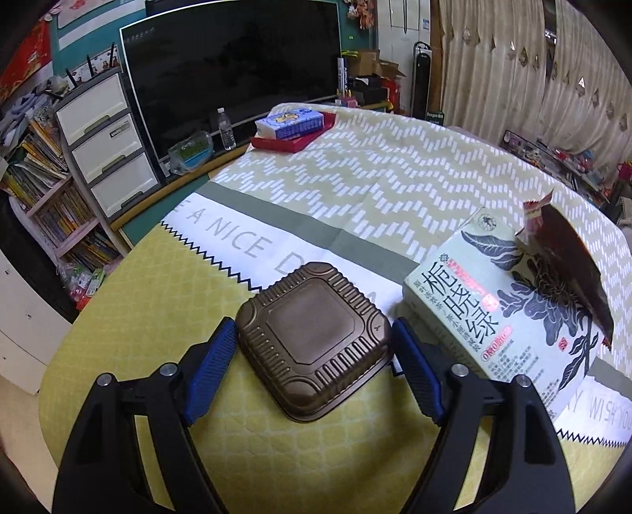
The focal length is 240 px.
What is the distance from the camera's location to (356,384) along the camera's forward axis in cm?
10.5

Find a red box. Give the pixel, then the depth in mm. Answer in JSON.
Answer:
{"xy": [284, 144], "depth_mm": 257}

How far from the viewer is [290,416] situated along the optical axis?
98 mm

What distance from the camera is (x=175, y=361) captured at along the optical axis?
0.12 meters

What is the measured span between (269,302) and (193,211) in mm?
150

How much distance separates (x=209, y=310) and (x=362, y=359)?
98mm

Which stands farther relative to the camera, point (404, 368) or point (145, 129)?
point (145, 129)

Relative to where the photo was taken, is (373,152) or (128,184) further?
(128,184)

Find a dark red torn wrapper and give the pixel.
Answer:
[564, 268]

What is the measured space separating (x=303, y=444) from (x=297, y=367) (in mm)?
44

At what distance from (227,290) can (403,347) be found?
0.11 m

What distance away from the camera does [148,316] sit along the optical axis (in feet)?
0.45

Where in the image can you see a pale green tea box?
[493, 299]

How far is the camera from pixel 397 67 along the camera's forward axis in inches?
60.65

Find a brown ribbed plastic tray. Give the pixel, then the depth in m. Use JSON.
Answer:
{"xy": [311, 335], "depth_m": 0.098}

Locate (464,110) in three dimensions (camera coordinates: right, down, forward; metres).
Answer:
(1.540, -1.514, 1.776)

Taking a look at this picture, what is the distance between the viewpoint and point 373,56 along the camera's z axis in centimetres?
136.7

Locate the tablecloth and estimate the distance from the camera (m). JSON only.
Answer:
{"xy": [117, 335], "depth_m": 0.128}

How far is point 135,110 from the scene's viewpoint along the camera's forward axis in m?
0.72

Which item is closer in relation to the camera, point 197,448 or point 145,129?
point 197,448

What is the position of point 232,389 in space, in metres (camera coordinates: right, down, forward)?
(-0.042, 0.068, 0.108)

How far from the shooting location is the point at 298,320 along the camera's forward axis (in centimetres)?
10.3
